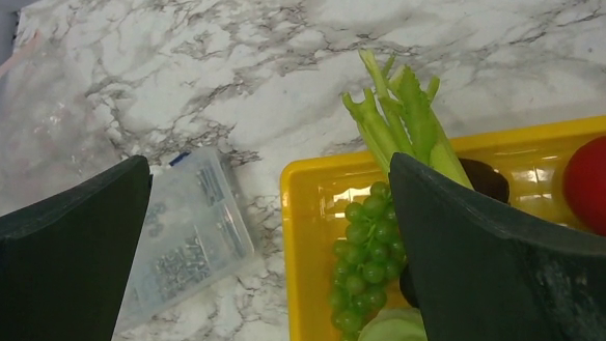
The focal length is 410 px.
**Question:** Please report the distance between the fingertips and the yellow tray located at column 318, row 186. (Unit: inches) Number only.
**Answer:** 10.4

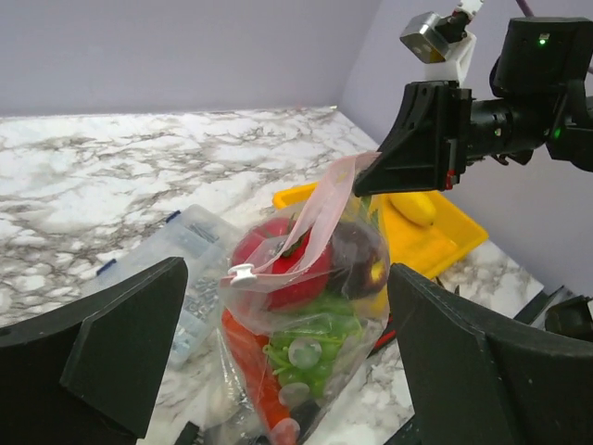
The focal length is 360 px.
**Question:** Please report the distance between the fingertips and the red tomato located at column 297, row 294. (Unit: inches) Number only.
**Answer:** 4.7

